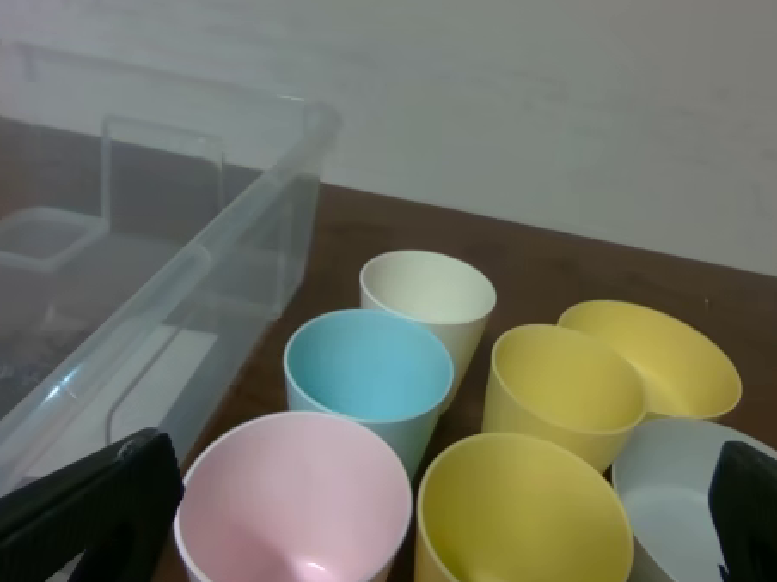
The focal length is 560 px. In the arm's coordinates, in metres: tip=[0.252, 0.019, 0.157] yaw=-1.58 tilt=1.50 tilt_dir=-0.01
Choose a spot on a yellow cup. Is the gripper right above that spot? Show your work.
Yellow cup: at (520, 514)
Spot straight below the gripper: below the image
Error right in the image ≈ 0.050 m
Error up in the image ≈ 0.095 m
Image right, in the arm's axes = (cos(yaw), sin(yaw)) = (cos(-1.58), sin(-1.58)) = (-0.009, -1.000)
Image up, in the arm's axes = (-sin(yaw), cos(yaw)) = (1.000, -0.009)
Move = error right × image right + error up × image up = 0.050 × (-0.009, -1.000) + 0.095 × (1.000, -0.009) = (0.095, -0.051) m
New position = tip + move = (0.252, 0.019) + (0.095, -0.051) = (0.347, -0.032) m
Length of the move = √(0.095² + (-0.051)²) = 0.108 m
Lined up (within 0.02 m)? 0.108 ≥ 0.02, so no
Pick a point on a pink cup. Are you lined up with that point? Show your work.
Pink cup: at (294, 498)
Spot straight below the gripper: below the image
Error right in the image ≈ -0.046 m
Error up in the image ≈ 0.094 m
Image right, in the arm's axes = (cos(yaw), sin(yaw)) = (cos(-1.58), sin(-1.58)) = (-0.009, -1.000)
Image up, in the arm's axes = (-sin(yaw), cos(yaw)) = (1.000, -0.009)
Move = error right × image right + error up × image up = -0.046 × (-0.009, -1.000) + 0.094 × (1.000, -0.009) = (0.094, 0.045) m
New position = tip + move = (0.252, 0.019) + (0.094, 0.045) = (0.346, 0.064) m
Length of the move = √(0.094² + 0.045²) = 0.104 m
Lined up (within 0.02 m)? 0.104 ≥ 0.02, so no
